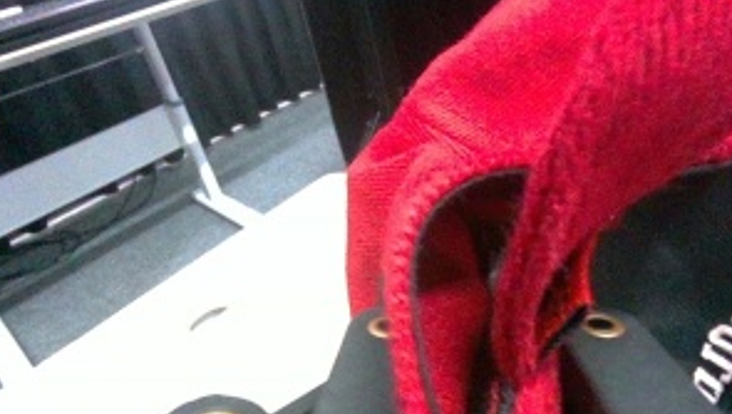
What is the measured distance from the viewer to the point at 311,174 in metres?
2.025

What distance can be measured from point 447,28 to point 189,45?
3.926 ft

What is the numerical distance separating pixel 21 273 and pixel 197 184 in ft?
2.076

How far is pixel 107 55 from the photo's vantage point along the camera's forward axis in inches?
76.35

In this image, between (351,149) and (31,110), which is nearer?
(351,149)

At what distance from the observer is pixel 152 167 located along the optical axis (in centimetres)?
223.4

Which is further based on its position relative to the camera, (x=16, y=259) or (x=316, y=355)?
(x=16, y=259)

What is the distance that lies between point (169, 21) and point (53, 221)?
2.813 feet

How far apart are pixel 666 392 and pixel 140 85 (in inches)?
87.55

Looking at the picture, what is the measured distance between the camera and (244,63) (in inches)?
94.20

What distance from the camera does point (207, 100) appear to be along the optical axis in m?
2.319

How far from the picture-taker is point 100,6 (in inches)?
41.97

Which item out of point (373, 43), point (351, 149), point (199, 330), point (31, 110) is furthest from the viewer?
point (31, 110)

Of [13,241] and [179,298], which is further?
[13,241]

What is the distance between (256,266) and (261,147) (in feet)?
5.947

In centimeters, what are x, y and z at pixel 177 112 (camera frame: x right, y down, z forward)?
(-58.5, -29.5, 174.9)

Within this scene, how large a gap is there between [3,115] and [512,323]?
210.0 cm

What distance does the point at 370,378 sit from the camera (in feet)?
0.222

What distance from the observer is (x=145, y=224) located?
196.2 cm

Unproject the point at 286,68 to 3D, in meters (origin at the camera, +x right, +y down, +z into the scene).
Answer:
(-0.359, -0.641, 2.544)

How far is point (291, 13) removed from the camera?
8.165ft

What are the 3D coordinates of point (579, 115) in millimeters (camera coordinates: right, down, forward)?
(24, -10, 59)

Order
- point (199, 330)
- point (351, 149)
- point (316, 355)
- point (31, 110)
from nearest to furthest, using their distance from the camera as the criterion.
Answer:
1. point (316, 355)
2. point (199, 330)
3. point (351, 149)
4. point (31, 110)
